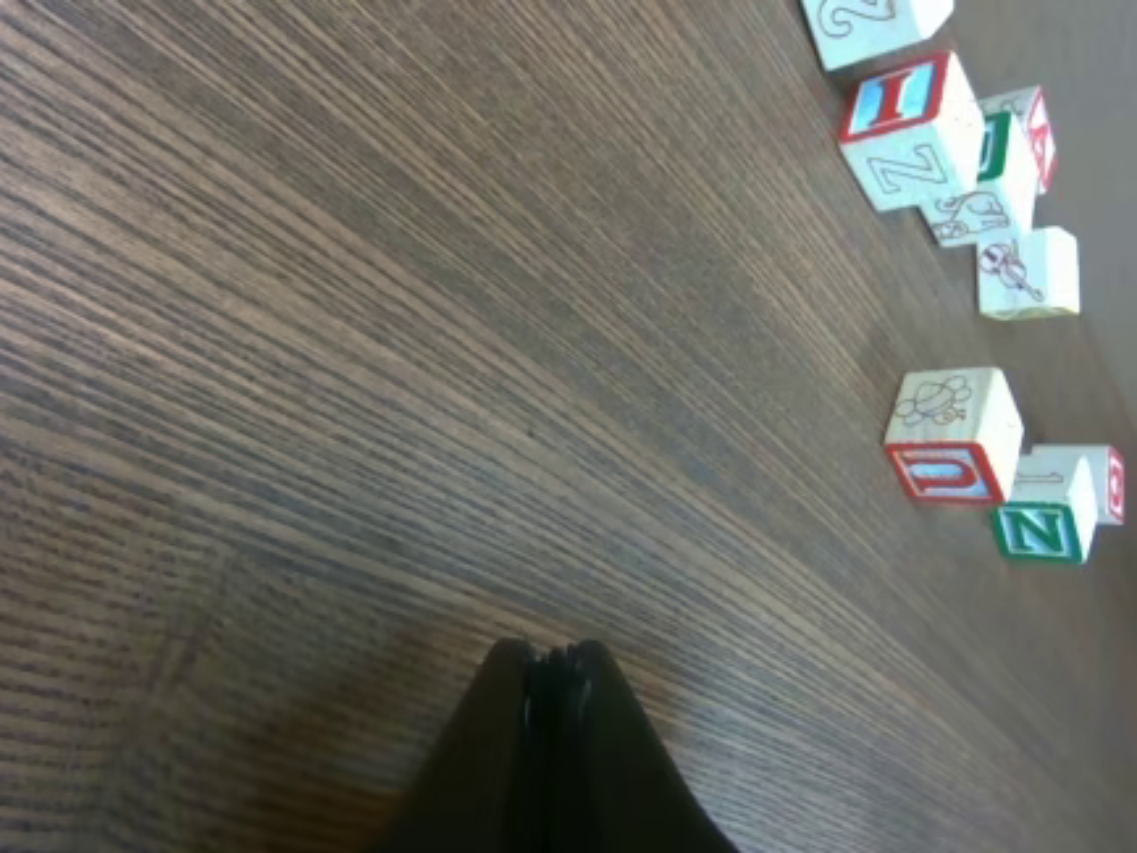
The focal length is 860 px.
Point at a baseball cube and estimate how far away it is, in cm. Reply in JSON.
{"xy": [954, 431], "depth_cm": 24.5}
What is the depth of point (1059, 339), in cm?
41.4
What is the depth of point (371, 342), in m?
0.132
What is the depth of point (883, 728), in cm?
25.3
